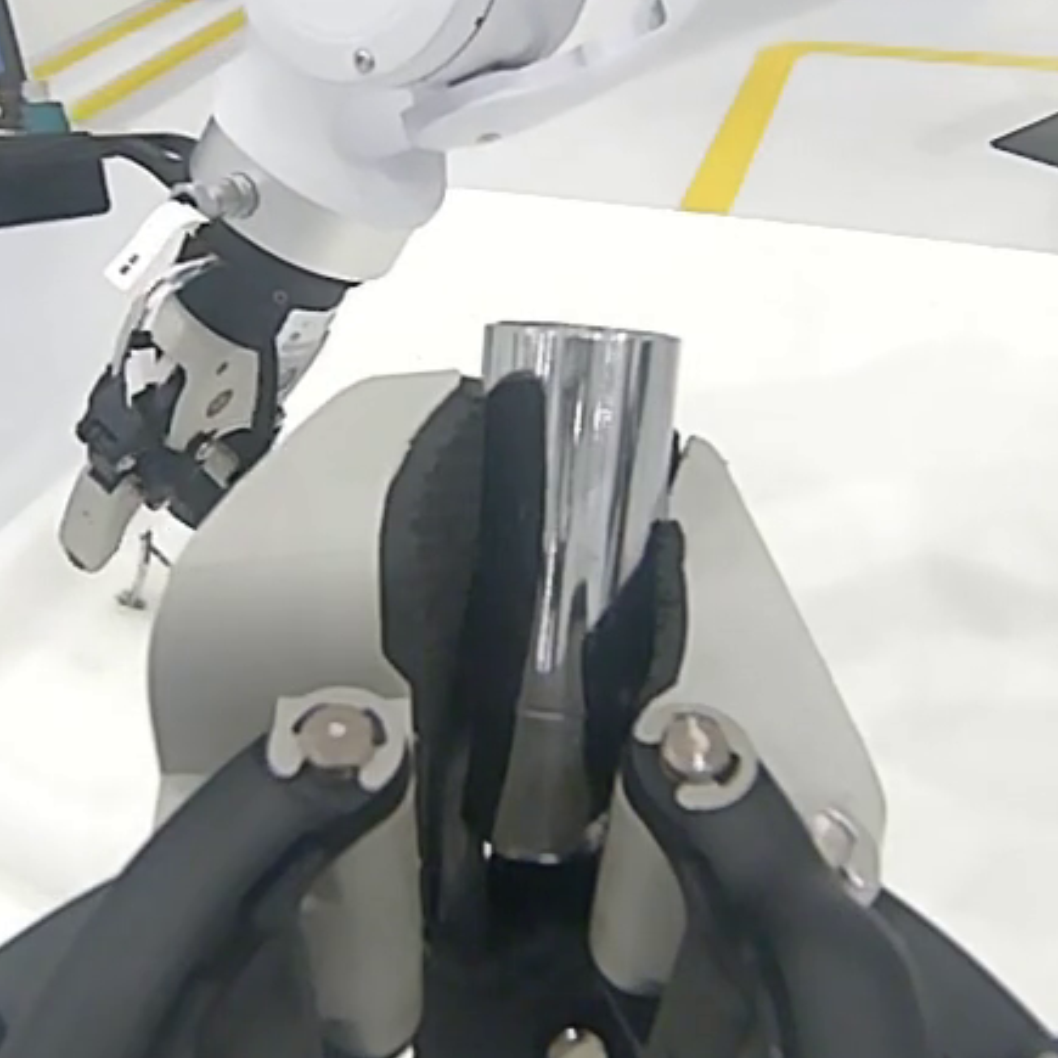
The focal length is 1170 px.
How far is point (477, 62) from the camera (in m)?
0.319
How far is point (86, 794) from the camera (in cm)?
41.9
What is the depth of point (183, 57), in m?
3.269
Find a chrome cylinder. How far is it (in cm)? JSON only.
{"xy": [601, 392], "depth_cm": 11.1}
